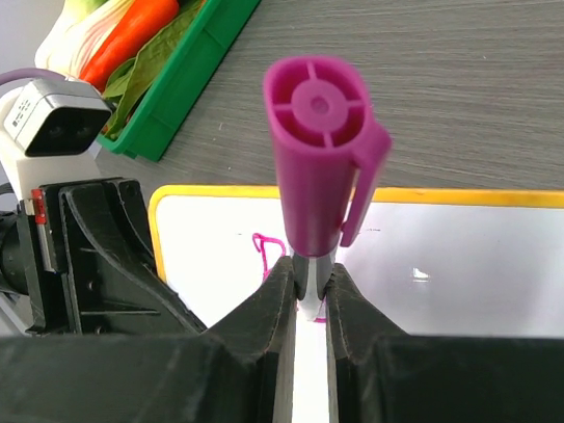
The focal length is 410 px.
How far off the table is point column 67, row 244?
It's 17.0 cm up.
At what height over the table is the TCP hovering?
The tips are 16.6 cm up.
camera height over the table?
It's 29.0 cm up.
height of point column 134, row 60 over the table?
It's 7.2 cm up.
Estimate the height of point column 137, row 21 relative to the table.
It's 9.3 cm up.
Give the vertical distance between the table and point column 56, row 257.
It's 17.1 cm up.
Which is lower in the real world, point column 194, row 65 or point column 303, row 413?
It's point column 194, row 65.
